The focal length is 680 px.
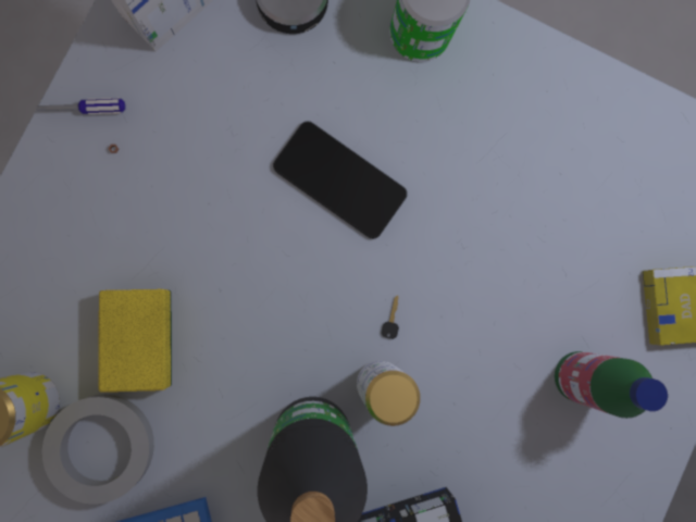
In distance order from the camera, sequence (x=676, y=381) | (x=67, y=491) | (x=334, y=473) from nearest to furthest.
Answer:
(x=334, y=473) < (x=67, y=491) < (x=676, y=381)

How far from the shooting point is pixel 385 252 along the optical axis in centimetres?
79.2

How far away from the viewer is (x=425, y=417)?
2.561 ft

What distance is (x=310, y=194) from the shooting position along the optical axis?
78.4 cm

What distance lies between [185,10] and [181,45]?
43mm

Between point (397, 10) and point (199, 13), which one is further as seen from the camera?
point (199, 13)

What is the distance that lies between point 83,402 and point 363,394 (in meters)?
0.311

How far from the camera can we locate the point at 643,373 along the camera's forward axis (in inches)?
25.71

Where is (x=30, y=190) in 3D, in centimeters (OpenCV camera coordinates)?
(-36.1, -8.0, 77.5)

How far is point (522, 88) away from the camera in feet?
2.672

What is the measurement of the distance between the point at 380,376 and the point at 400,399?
0.029 metres

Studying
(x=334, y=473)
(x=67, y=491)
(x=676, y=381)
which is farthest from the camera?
(x=676, y=381)

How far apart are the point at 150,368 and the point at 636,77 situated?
66.2cm

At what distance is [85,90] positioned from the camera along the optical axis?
78.6cm

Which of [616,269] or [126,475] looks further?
[616,269]

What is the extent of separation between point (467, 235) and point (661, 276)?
0.742ft

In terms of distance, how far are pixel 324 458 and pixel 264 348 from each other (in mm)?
273

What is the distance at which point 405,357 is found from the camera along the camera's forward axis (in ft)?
2.573

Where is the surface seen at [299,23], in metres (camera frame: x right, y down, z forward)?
(-0.055, -0.270, 0.773)

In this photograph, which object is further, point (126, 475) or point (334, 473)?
point (126, 475)

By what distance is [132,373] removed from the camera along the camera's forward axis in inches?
28.79

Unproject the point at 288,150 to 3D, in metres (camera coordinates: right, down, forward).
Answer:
(-0.069, -0.128, 0.786)

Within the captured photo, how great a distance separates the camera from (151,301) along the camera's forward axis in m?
0.738
